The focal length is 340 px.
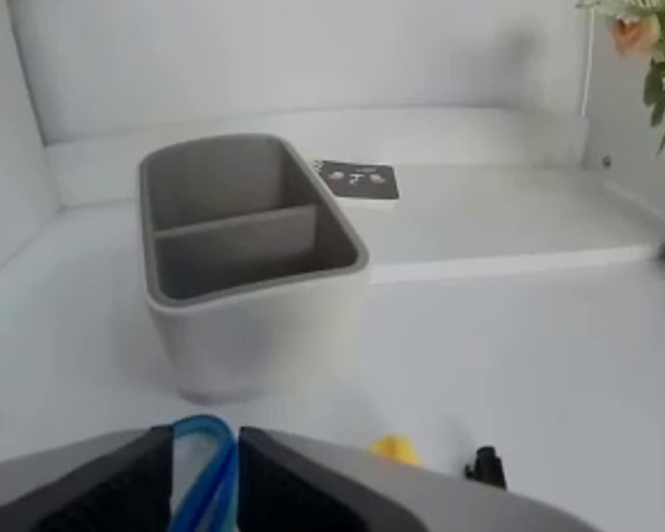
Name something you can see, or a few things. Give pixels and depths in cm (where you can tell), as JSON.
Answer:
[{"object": "white desk", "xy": [613, 365]}, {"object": "grey two-compartment organiser", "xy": [246, 237], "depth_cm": 16.5}]

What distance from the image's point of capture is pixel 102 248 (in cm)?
26.0

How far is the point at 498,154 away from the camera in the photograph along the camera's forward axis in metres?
0.43

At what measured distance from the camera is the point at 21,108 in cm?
24.8

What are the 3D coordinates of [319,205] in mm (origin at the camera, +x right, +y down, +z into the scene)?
(-6, -30, 173)

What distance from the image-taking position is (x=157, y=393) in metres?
0.15

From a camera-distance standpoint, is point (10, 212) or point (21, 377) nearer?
point (21, 377)

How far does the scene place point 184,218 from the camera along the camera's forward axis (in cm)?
20.3

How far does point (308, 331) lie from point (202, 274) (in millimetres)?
62

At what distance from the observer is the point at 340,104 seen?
1.256 ft

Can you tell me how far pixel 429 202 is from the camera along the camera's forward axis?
319mm

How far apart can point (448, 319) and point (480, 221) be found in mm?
118

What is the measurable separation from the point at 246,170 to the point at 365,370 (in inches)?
5.27

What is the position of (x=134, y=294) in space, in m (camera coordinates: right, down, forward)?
(-0.134, 0.021, 0.210)

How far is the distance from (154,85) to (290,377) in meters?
0.35

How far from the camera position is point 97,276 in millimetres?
223

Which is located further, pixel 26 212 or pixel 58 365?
pixel 26 212
